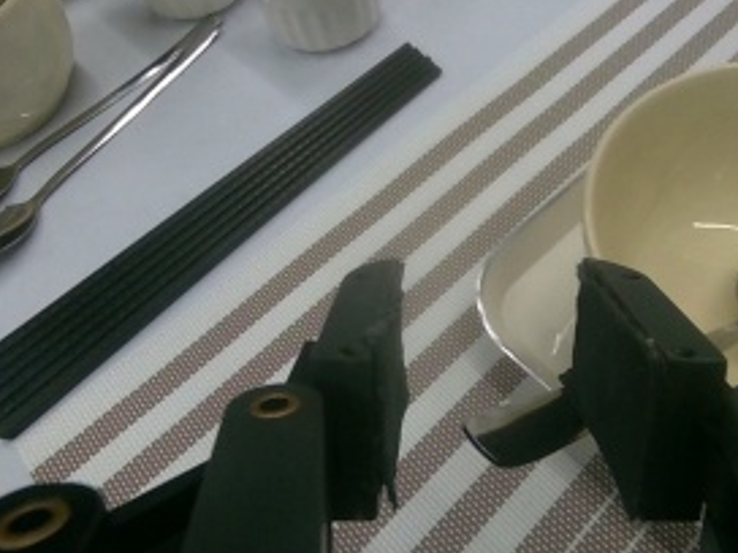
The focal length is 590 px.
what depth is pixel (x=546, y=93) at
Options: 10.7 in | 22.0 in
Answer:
10.7 in
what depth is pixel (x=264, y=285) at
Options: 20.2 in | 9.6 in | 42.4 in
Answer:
9.6 in
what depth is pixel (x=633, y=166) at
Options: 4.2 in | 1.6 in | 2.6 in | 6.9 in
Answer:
6.9 in
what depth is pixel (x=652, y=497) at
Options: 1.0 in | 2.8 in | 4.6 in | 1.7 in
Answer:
2.8 in
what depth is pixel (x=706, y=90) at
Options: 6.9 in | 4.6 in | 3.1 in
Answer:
6.9 in
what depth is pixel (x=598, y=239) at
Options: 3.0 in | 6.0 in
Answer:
6.0 in
